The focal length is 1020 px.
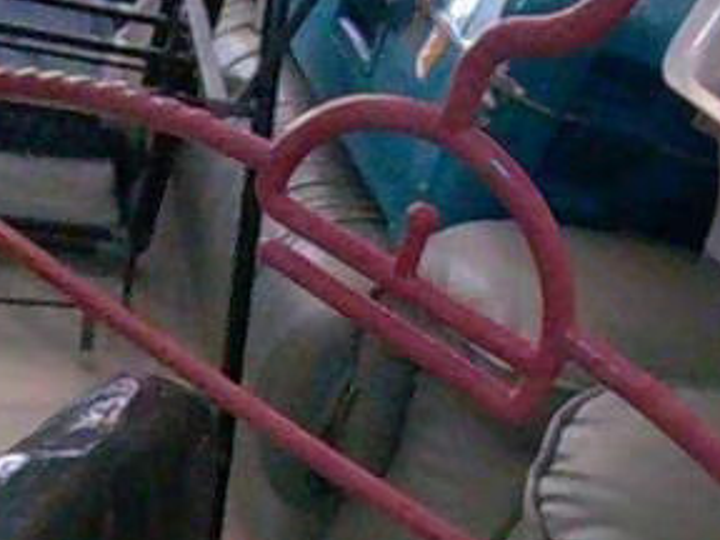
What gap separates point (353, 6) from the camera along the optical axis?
0.939 m

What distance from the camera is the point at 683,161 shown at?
72.4 centimetres

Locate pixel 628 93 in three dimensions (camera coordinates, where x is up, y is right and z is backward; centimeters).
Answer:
(12.2, 18.6, -69.6)

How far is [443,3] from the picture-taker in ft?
2.593

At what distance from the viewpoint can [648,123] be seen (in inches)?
27.88

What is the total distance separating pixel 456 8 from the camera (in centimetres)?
77.1

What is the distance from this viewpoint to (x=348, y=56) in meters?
0.934

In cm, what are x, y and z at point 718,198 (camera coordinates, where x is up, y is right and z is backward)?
(5.3, 26.7, -73.7)

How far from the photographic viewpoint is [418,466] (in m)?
0.682

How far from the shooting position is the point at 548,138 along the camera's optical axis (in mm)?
708

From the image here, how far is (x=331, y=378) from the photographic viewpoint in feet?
2.476
